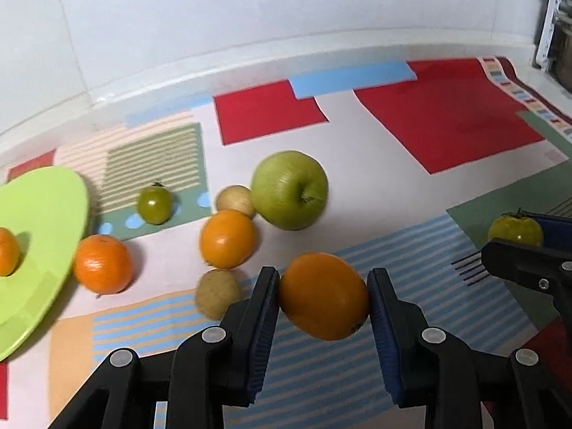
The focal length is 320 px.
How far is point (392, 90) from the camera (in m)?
0.340
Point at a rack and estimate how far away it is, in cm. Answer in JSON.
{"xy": [548, 30], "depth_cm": 39.9}
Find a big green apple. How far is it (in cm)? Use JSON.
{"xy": [289, 196], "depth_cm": 18.0}
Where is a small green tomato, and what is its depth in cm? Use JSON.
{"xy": [154, 203], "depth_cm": 19.9}
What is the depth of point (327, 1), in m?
0.315
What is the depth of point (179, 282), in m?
0.175
